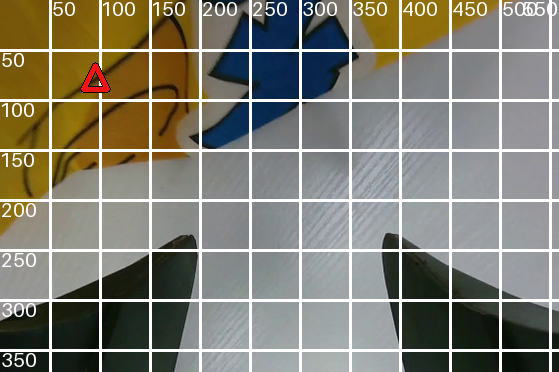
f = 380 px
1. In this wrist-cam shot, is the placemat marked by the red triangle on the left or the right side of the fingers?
Left for the placemat marked by the red triangle.
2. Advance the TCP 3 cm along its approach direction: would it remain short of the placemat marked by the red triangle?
Yes.
